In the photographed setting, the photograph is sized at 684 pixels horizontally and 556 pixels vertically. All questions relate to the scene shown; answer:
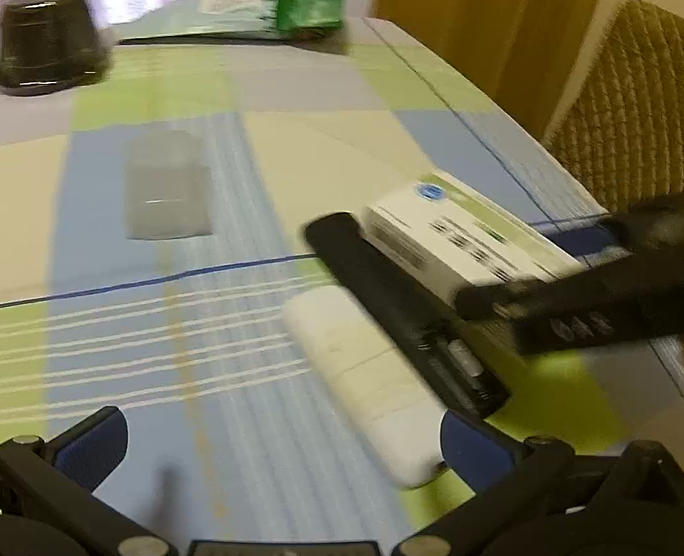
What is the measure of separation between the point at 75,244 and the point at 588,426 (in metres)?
0.313

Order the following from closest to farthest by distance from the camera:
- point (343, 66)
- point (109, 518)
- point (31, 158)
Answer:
1. point (109, 518)
2. point (31, 158)
3. point (343, 66)

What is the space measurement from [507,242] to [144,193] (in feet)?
0.741

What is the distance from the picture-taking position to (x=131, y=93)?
0.382 meters

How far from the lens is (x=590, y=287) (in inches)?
6.17

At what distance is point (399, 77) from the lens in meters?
0.500

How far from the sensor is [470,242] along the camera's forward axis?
9.92 inches

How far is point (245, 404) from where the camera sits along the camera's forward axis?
0.687 ft

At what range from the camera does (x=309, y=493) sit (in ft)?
0.612

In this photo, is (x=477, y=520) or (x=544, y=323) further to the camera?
(x=544, y=323)

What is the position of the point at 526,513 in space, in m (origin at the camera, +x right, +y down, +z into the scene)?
(0.033, 0.040, 0.072)

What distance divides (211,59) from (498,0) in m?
0.536

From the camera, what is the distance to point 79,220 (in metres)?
0.266

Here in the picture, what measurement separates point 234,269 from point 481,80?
0.742 metres

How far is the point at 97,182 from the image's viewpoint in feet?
0.959

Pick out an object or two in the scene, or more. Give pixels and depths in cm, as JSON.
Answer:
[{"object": "white oblong remote", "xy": [368, 380], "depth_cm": 21.4}, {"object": "long black remote control", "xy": [400, 309], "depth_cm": 25.0}]

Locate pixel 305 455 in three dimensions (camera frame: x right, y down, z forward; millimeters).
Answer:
(-15, 77, 198)

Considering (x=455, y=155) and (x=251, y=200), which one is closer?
(x=251, y=200)
